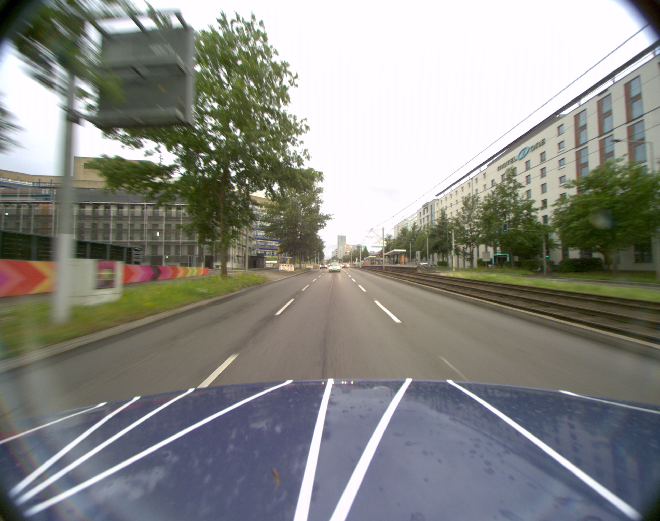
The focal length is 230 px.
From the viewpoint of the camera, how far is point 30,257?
13.6 meters

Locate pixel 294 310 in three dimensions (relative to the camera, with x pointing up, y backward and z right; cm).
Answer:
(-166, -801, -129)

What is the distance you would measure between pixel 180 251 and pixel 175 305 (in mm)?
33428

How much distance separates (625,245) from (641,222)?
10.5m

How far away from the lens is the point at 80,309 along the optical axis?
257 inches

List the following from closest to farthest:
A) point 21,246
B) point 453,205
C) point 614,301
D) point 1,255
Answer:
point 614,301
point 1,255
point 21,246
point 453,205

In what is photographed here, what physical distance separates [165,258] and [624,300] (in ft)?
138

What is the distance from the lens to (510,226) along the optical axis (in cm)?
3381

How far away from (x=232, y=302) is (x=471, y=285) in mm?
14563

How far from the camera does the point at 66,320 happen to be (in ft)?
17.6

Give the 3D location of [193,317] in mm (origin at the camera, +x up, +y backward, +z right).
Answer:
(-1729, -7336, -4366)

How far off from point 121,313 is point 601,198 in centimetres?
3111

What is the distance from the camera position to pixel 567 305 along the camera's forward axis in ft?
28.0

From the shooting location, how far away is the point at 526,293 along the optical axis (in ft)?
36.2

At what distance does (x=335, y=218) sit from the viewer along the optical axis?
127 feet

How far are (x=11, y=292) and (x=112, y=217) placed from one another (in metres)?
35.4

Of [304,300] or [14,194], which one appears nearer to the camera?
[304,300]

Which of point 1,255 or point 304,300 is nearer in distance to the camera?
point 304,300

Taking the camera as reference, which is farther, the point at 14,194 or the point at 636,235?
the point at 14,194

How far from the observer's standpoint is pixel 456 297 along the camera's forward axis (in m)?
10.4

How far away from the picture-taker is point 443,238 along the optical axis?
175 feet

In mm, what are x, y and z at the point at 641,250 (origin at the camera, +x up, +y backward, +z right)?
(1548, -28744, 38409)

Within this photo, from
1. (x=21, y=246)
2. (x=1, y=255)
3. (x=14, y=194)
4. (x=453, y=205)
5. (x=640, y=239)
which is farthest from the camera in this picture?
(x=453, y=205)
